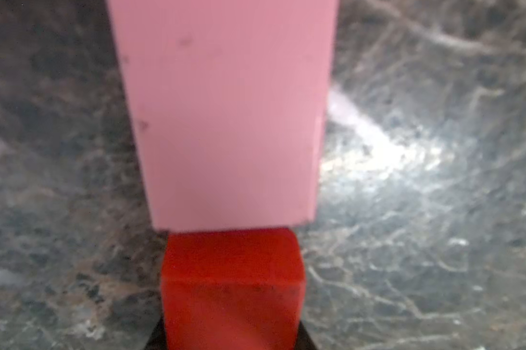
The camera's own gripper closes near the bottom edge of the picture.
Operator: Teleop question: on the wrist feed, do I drive up or down to aim at the red foot block at pixel (248,295)?
Robot: up
